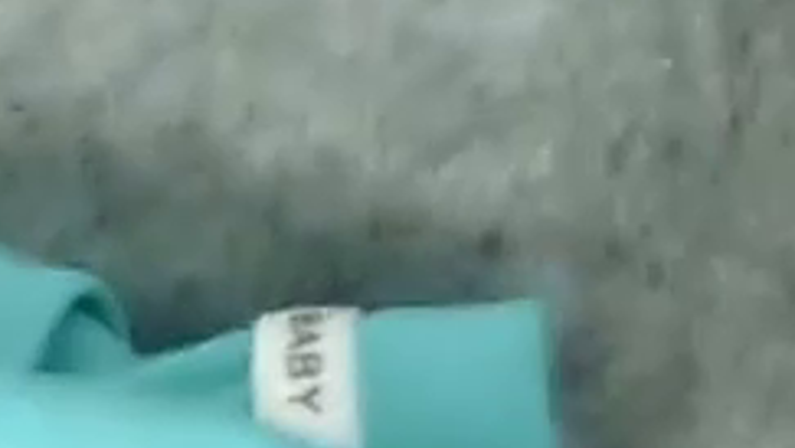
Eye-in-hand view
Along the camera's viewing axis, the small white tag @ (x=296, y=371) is 14.2 centimeters out.
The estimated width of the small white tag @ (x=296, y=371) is 1.0 centimeters.
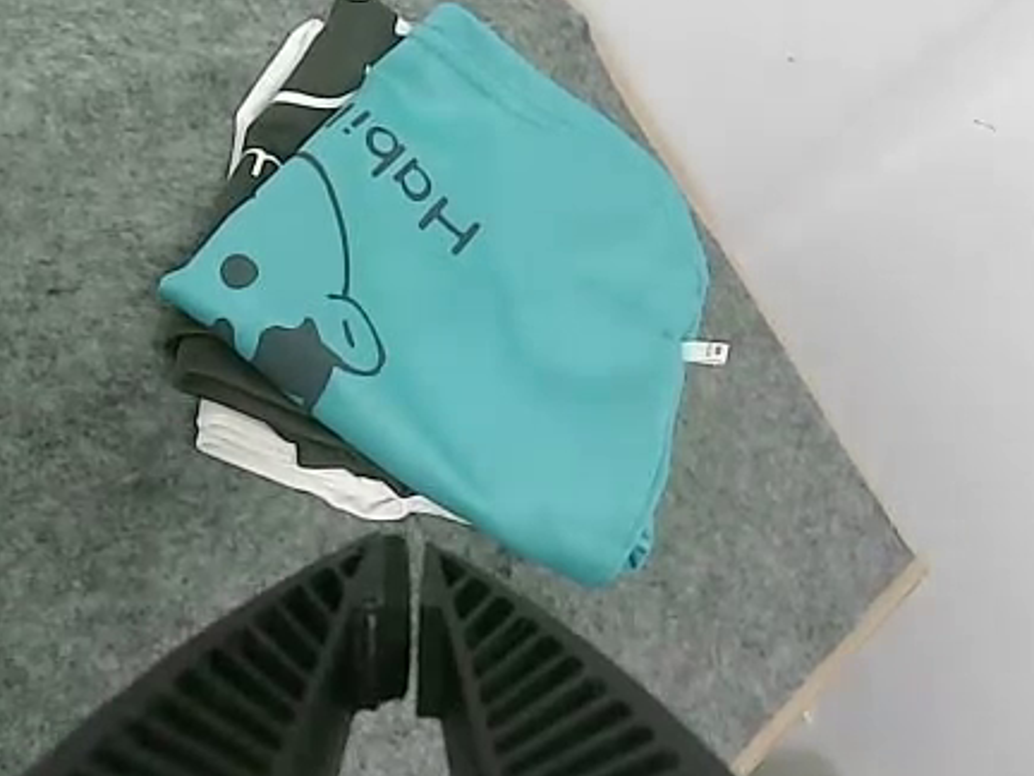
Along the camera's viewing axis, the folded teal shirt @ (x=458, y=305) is 31.7 centimeters out.
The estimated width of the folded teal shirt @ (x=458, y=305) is 13.9 centimeters.
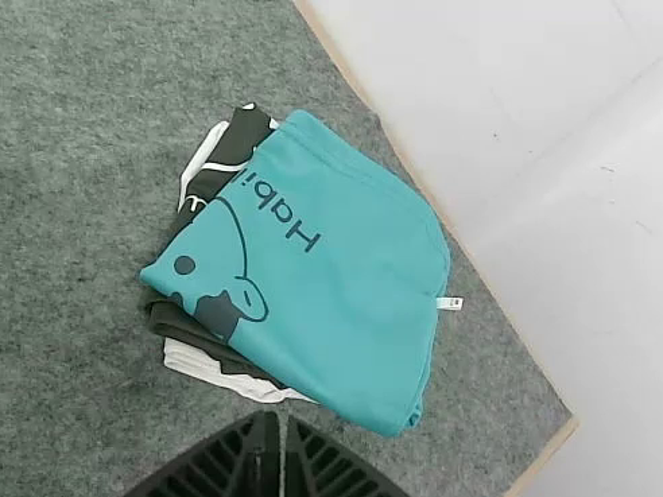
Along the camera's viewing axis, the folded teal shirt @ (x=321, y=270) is 32.4 centimeters out.
